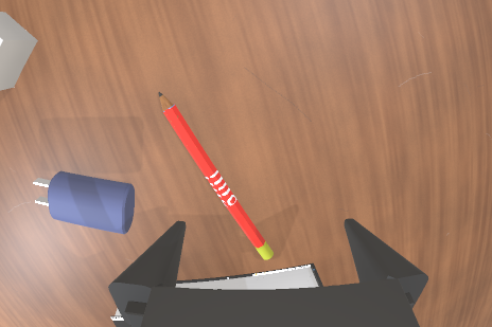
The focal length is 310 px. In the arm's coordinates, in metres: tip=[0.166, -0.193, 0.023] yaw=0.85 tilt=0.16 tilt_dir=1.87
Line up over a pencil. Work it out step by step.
Pencil: at (213, 176)
Where the gripper would land: (256, 190)
Offset right in the image ≈ -0.025 m
Offset up in the image ≈ 0.013 m
Image right, in the arm's axes = (cos(yaw), sin(yaw)) = (cos(0.85), sin(0.85)) = (0.660, 0.751)
Image up, in the arm's axes = (-sin(yaw), cos(yaw)) = (-0.751, 0.660)
Move = offset right × image right + offset up × image up = -0.025 × (0.660, 0.751) + 0.013 × (-0.751, 0.660) = (-0.026, -0.010) m
Target = tip + move = (0.166, -0.193) + (-0.026, -0.010) = (0.140, -0.203) m
Distance to move = √((-0.026)² + (-0.010)²) = 0.028 m
Already lined up (within 0.02 m)? 0.028 ≥ 0.02, so no
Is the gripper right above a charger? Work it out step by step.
Charger: at (89, 201)
Where the gripper would land: (256, 190)
Offset right in the image ≈ -0.092 m
Offset up in the image ≈ 0.007 m (measured in the arm's xy plane; from this camera angle, the point appears below the landing spot)
Image right, in the arm's axes = (cos(yaw), sin(yaw)) = (cos(0.85), sin(0.85)) = (0.660, 0.751)
Image up, in the arm's axes = (-sin(yaw), cos(yaw)) = (-0.751, 0.660)
Move = offset right × image right + offset up × image up = -0.092 × (0.660, 0.751) + 0.007 × (-0.751, 0.660) = (-0.066, -0.064) m
Target = tip + move = (0.166, -0.193) + (-0.066, -0.064) = (0.100, -0.257) m
Distance to move = √((-0.066)² + (-0.064)²) = 0.092 m
Lined up (within 0.02 m)? 0.092 ≥ 0.02, so no
